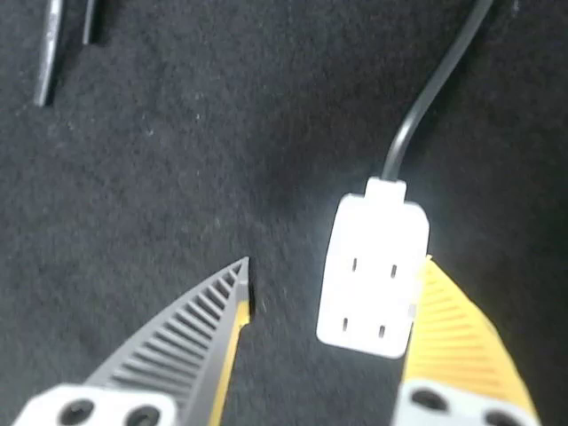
Q: distance between the spot at pixel (x=71, y=241) and the outlet socket @ (x=372, y=284)?
A. 64 mm B. 108 mm
B
Q: distance between the spot at pixel (x=199, y=272) and the spot at pixel (x=344, y=321)?
A. 57 mm B. 119 mm
A
Q: distance between the spot at pixel (x=104, y=111) and the spot at pixel (x=295, y=138)?
A. 64 mm B. 136 mm C. 604 mm D. 286 mm
A
Q: distance between the spot at pixel (x=51, y=263) and the spot at pixel (x=279, y=140)?
A. 96 mm B. 155 mm
A
Estimate the camera's range to the outlet socket @ (x=372, y=284).
A. 49 mm B. 185 mm C. 119 mm D. 77 mm
C
